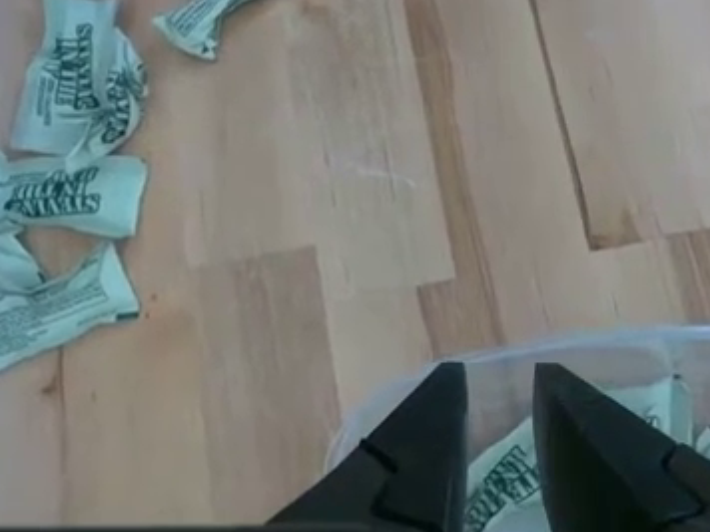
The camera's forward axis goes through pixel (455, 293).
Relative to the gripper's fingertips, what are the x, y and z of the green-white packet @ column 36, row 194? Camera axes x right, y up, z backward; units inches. [-5.9, 2.0, -4.3]
